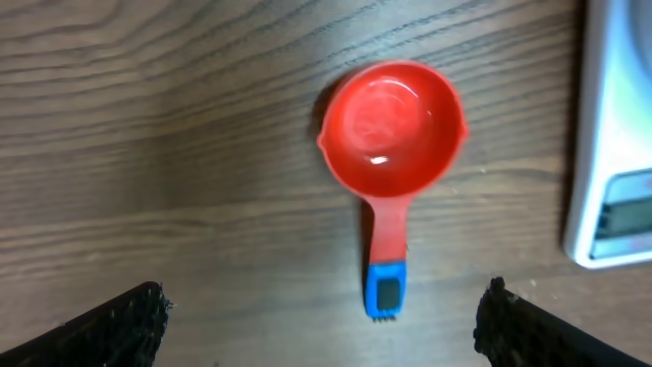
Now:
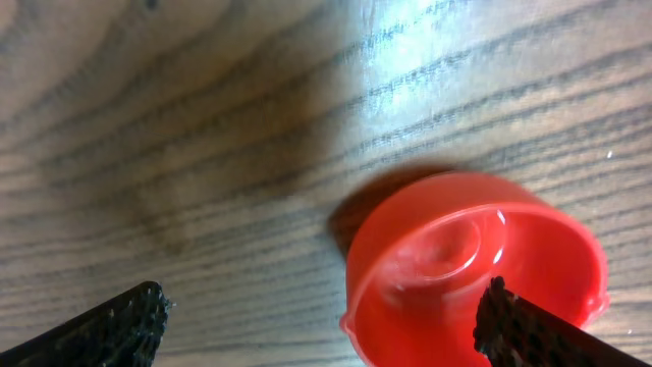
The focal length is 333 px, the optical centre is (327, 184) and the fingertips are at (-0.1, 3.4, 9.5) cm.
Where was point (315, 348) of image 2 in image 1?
[306, 201]
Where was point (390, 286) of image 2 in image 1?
[351, 142]
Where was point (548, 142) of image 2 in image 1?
[446, 53]
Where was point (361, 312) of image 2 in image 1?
[328, 135]
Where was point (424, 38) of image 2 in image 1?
out of view
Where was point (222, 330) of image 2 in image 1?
[244, 185]
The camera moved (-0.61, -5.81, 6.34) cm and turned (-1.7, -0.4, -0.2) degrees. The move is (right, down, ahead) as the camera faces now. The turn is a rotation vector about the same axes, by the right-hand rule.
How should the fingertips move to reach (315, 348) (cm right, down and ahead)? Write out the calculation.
In image 1: (306, 201)
Lens distortion: small
Without the rotation = (306, 201) rotated by (1.7, 0.4, 0.2) degrees = (308, 191)
Parallax in y = 191 − 348 = -157 px
Pixels from centre = 191 − 184 = 7 px
Depth = (focal length × move down − pixels from centre × move ahead) ÷ parallax = (333 × (-5.81) − 7 × 6.34) ÷ (-157) = (-1934.73 − 44.38) ÷ (-157) = -1979.11 ÷ (-157) = 12.6 cm
Right of the camera = (x − centre x) × depth ÷ focal length = (315 − 327) × 12.6 ÷ 333 = -0.5 cm
Down from the camera = (y − centre y) × depth ÷ focal length = (348 − 184) × 12.6 ÷ 333 = 6.2 cm
Offset = (right, down, depth) − fingertips = (-0.5, 6.2, 12.6) − (-0.1, 3.4, 9.5) = (-0.4, 2.8, 3.1) cm
Would closing now pinch that exact spot? no
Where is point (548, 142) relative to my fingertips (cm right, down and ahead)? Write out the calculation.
In image 1: (446, 53)
Lens distortion: small
Without the rotation = (446, 53) rotated by (1.7, 0.4, 0.2) degrees = (451, 42)
Parallax in y = 42 − 142 = -100 px
Pixels from centre = 42 − 184 = -142 px
Depth = (focal length × move down − pixels from centre × move ahead) ÷ parallax = (333 × (-5.81) − (-142) × 6.34) ÷ (-100) = (-1934.73 − (-900.28)) ÷ (-100) = -1034.45 ÷ (-100) = 10.3 cm
Right of the camera = (x − centre x) × depth ÷ focal length = (548 − 327) × 10.3 ÷ 333 = 6.8 cm
Down from the camera = (y − centre y) × depth ÷ focal length = (142 − 184) × 10.3 ÷ 333 = -1.3 cm
Offset = (right, down, depth) − fingertips = (6.8, -1.3, 10.3) − (-0.1, 3.4, 9.5) = (6.9, -4.7, 0.8) cm
Would closing now pinch that exact spot? no
